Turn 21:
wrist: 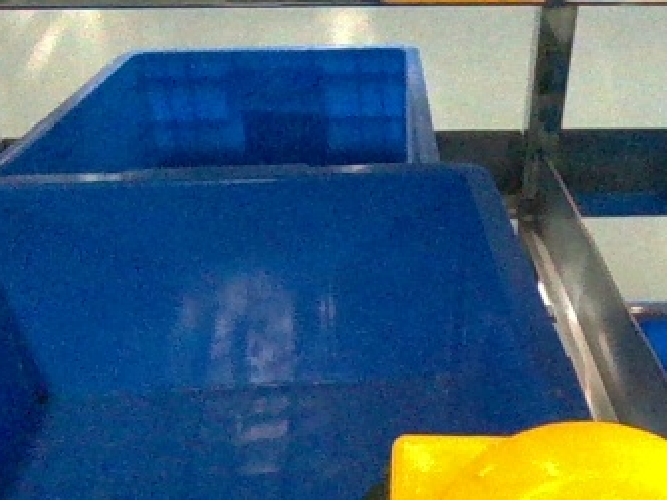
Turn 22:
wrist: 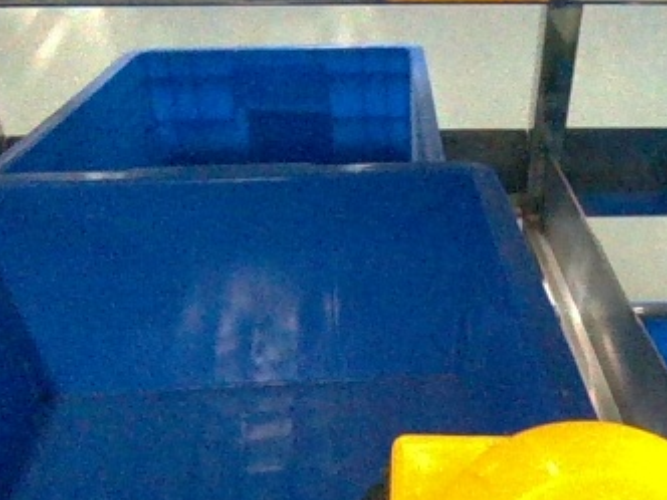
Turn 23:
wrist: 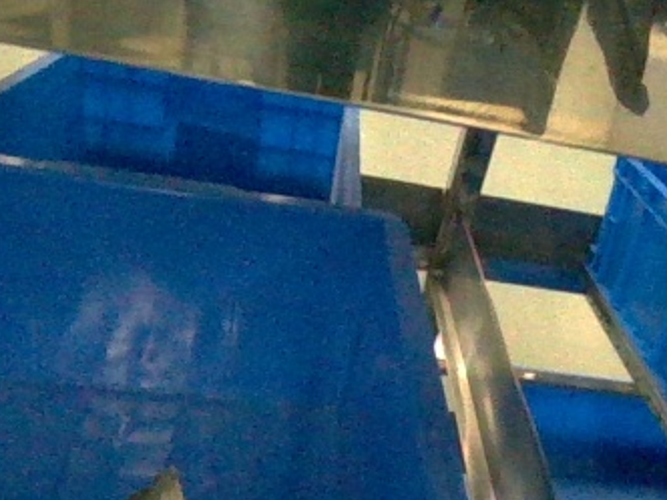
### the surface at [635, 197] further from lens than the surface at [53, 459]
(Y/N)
Y

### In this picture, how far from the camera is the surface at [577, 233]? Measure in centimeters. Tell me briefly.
Maybe 105.5 cm.

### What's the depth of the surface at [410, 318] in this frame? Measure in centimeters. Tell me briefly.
Depth: 46.0 cm.

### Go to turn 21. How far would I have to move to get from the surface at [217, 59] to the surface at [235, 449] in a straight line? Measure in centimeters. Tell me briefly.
Best guess: 54.5 cm.

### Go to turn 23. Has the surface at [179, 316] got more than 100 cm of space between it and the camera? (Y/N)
N

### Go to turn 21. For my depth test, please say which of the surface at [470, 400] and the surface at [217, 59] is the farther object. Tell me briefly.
The farther one is the surface at [217, 59].

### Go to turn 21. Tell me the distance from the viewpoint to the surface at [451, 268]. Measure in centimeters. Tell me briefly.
Approximately 56.8 cm.

